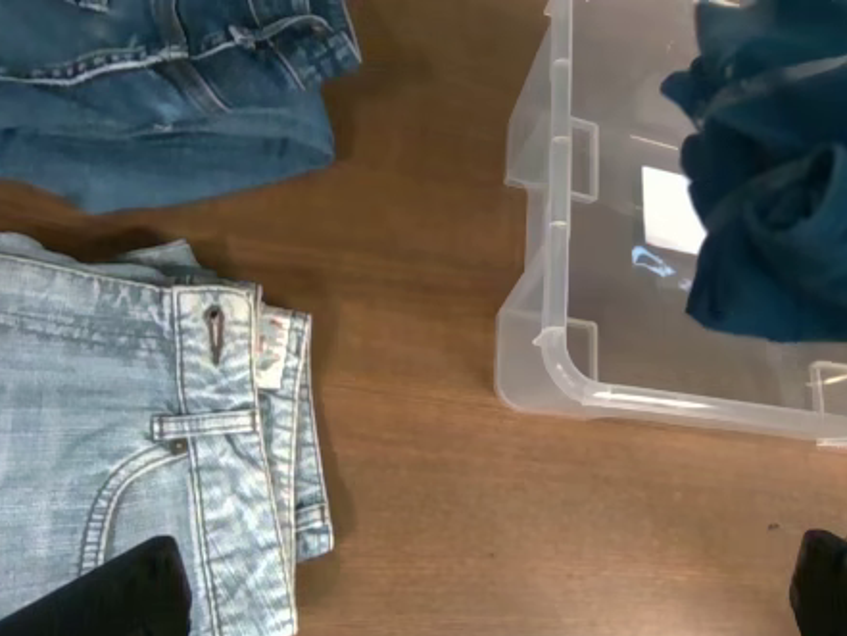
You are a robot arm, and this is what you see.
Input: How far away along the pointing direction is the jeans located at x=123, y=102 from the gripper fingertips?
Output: 29 cm
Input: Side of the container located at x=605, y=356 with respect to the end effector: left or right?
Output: Right
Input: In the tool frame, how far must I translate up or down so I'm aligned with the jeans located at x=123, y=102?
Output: Up by 4 cm
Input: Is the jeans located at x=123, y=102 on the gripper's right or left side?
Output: Left
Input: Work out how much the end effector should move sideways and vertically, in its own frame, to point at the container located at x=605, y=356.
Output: Right by 8 cm, down by 14 cm
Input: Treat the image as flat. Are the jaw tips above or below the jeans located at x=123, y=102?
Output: Below
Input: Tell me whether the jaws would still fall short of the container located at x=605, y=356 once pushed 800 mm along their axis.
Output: No
